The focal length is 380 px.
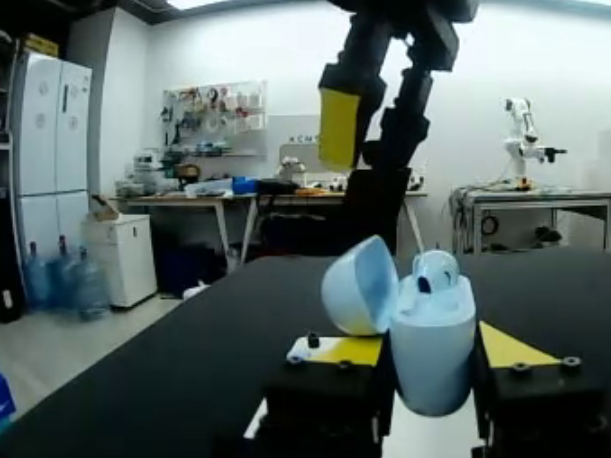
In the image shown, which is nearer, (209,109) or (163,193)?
(163,193)

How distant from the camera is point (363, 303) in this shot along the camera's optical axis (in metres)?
0.105

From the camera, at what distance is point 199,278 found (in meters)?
2.837

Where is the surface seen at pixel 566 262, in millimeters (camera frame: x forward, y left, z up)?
(525, -427, -68)

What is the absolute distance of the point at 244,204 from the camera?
124.67 inches

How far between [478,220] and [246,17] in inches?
109.84

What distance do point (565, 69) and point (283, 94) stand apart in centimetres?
247.0

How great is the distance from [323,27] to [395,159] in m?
3.271

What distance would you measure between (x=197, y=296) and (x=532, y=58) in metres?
3.216

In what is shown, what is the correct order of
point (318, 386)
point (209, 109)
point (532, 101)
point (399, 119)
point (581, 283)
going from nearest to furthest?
point (318, 386) < point (399, 119) < point (581, 283) < point (532, 101) < point (209, 109)

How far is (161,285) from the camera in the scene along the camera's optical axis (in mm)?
2937

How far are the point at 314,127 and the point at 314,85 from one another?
35.9 cm

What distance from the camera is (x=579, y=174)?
2.506 meters

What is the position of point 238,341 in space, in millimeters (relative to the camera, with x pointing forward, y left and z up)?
(380, 75, -114)

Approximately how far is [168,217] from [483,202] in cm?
269.3

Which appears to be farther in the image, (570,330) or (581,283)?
(581,283)

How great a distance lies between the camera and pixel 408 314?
101 mm

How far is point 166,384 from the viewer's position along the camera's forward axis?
0.293m

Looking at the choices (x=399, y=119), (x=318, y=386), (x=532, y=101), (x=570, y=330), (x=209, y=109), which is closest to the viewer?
(x=318, y=386)

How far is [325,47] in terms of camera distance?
3.028 meters

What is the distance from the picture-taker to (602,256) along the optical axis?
51.4 cm

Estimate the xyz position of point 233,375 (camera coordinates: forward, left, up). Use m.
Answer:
(0.311, 0.070, -0.125)

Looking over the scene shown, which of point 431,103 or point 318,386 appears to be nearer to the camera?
point 318,386
